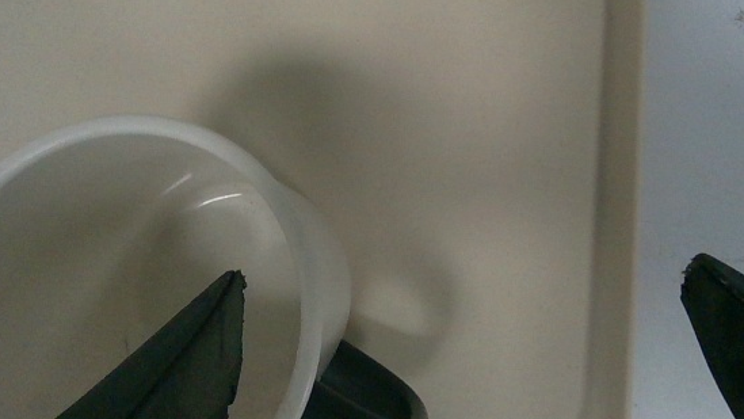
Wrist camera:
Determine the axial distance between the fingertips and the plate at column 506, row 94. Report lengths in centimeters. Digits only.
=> 12
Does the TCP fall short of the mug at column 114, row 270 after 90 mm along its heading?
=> no
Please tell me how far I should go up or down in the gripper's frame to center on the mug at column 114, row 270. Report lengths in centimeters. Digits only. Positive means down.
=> 6
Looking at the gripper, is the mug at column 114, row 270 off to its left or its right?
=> left
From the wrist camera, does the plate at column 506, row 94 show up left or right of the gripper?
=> right
